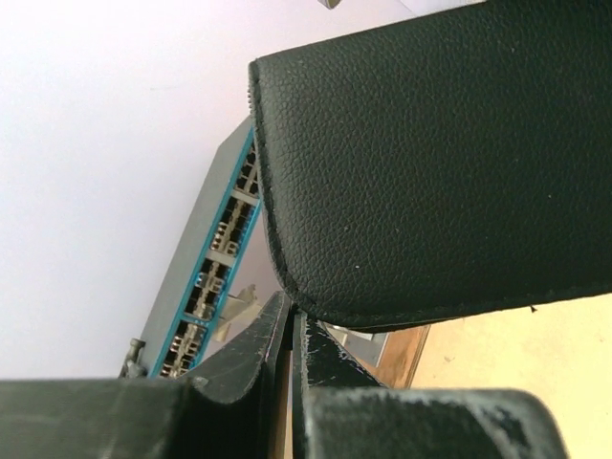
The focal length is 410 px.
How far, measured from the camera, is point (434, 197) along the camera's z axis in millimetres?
111

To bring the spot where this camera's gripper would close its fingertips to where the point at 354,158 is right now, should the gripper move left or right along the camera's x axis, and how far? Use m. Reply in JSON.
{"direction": "right", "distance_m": 0.018}

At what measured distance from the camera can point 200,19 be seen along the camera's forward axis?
712 millimetres

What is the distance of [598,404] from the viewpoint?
34.3cm

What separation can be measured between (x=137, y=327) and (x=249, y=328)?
25.48 inches

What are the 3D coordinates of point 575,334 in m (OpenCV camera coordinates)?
(0.257, 0.100, 0.381)

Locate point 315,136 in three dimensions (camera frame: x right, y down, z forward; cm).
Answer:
(0.3, -2.7, 11.8)

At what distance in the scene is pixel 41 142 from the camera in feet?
2.05

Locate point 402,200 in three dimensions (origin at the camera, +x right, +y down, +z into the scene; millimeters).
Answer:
(26, -8, 112)

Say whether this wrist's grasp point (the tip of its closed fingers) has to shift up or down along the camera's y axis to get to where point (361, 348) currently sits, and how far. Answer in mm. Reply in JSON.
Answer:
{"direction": "down", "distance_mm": 153}

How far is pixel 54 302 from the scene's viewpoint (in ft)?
2.08

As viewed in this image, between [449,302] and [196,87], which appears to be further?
[196,87]

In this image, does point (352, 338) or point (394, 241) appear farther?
point (352, 338)

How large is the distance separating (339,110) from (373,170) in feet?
0.07

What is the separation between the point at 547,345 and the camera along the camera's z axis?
401 millimetres

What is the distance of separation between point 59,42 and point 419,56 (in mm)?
697

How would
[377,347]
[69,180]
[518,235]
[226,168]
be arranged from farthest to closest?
1. [69,180]
2. [377,347]
3. [226,168]
4. [518,235]

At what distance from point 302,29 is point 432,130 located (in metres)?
0.77

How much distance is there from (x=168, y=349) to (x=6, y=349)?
37.6cm

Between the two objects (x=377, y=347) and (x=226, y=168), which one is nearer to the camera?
(x=226, y=168)

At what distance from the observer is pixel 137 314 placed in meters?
0.68

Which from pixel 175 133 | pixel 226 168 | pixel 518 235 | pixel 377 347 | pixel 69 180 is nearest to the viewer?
pixel 518 235

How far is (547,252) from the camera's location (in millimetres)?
104

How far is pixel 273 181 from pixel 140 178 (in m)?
0.62

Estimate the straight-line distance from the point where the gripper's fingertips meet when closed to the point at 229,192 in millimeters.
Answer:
291

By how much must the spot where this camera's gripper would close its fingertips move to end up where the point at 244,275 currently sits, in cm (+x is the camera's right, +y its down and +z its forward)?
(-10.8, 5.9, 60.5)

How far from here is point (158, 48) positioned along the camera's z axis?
0.69 metres
